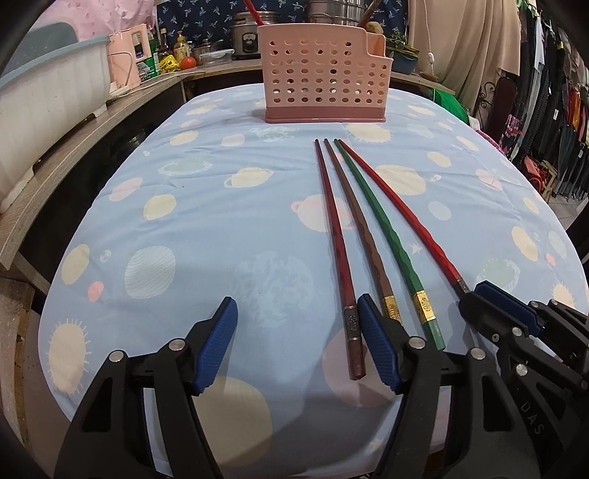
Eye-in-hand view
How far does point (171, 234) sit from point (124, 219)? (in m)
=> Roughly 0.071 meters.
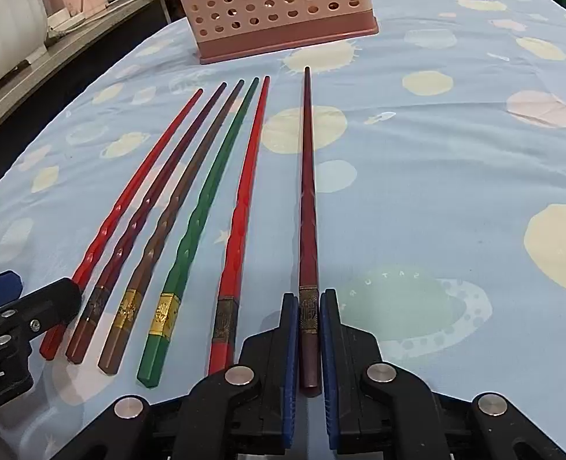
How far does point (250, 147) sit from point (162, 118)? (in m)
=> Roughly 0.114 meters.
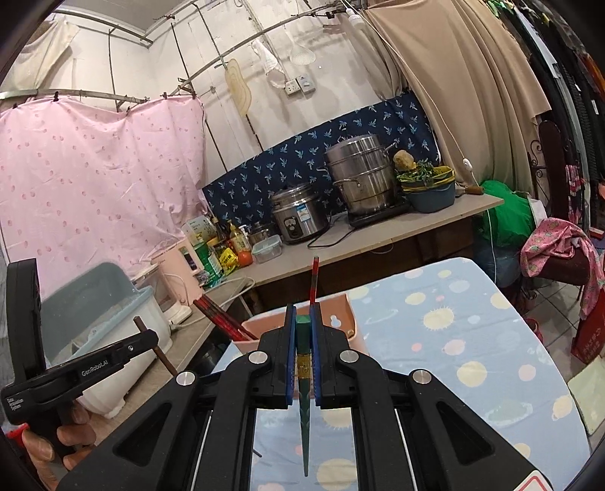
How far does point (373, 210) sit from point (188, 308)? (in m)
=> Roughly 0.829 meters.
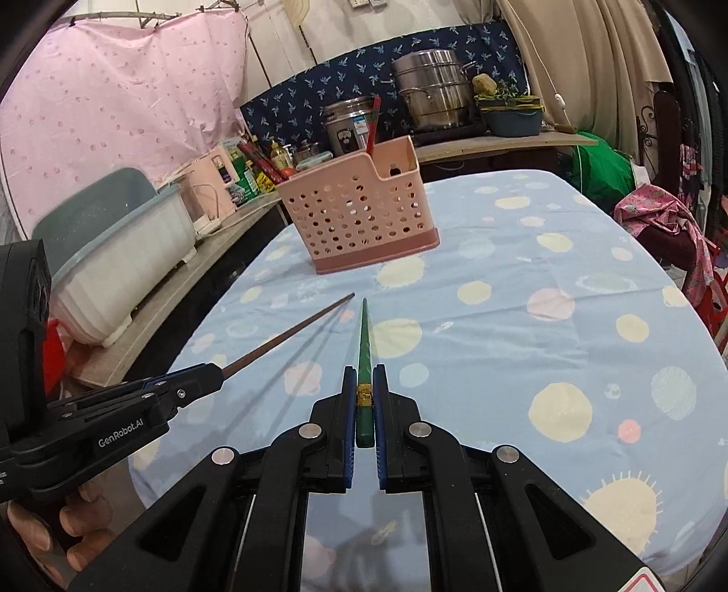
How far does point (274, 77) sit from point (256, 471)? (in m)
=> Roughly 1.719 meters.
